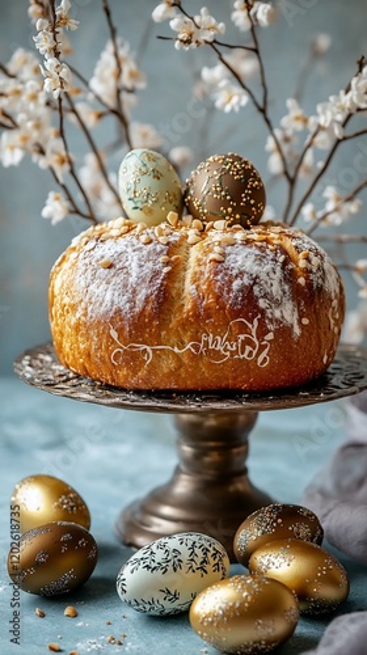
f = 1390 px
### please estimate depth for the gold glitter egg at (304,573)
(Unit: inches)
27.9 inches

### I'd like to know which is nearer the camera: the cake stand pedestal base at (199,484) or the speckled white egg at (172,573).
The speckled white egg

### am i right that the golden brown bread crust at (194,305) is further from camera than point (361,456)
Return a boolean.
False

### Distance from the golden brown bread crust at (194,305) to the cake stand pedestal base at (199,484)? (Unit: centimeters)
14.0 centimeters

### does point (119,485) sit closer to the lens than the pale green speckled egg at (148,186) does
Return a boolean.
False

